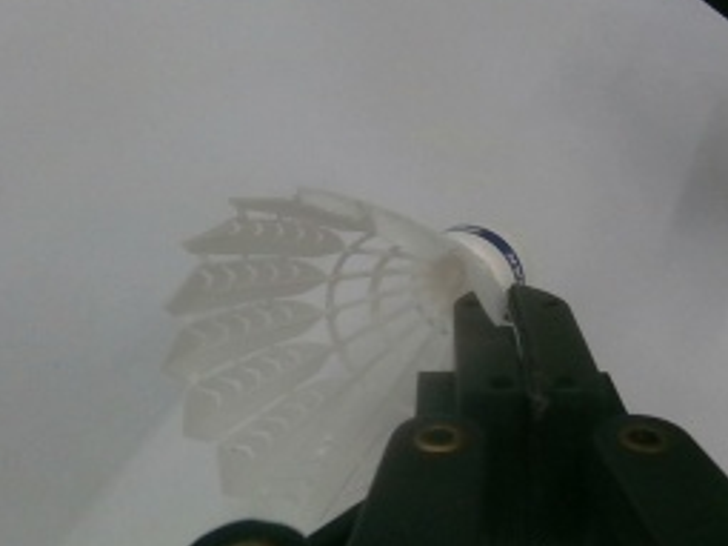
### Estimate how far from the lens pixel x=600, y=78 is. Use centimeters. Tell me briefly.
The range from the camera to pixel x=600, y=78 is 33.2 cm.

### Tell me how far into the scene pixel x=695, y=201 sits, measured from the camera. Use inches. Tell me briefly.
From the lens, pixel x=695, y=201 is about 12.2 in away.

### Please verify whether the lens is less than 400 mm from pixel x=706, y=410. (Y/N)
Y

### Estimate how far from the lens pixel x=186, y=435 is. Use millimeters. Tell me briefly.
The depth of pixel x=186, y=435 is 190 mm.

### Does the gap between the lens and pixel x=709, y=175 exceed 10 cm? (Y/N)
Y

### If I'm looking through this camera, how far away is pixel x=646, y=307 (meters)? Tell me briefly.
The camera is separated from pixel x=646, y=307 by 0.266 m.

